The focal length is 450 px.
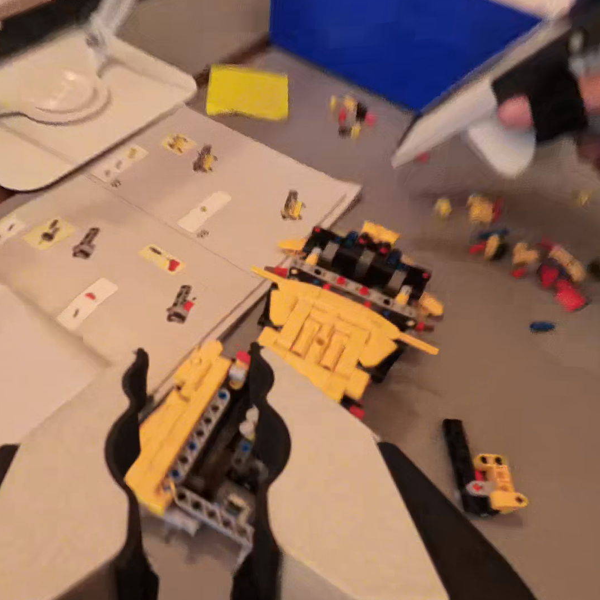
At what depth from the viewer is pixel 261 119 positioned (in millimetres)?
471

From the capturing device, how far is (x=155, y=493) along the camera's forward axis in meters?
0.185

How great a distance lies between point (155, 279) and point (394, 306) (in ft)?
0.530

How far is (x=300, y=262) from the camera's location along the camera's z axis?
321 mm

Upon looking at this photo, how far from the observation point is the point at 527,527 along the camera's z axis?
0.261 metres

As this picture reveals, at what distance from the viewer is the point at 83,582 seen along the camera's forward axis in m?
0.054

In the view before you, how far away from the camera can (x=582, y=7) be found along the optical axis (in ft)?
1.018

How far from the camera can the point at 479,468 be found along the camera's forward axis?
267 millimetres

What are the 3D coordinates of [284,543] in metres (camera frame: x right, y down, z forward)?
(-0.002, 0.039, 0.067)

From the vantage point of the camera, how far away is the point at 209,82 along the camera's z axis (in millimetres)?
492

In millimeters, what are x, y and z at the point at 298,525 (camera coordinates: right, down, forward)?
(0, 38, 71)

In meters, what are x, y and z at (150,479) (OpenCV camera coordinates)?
(-0.069, 0.083, 0.188)

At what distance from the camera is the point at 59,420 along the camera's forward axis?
87mm
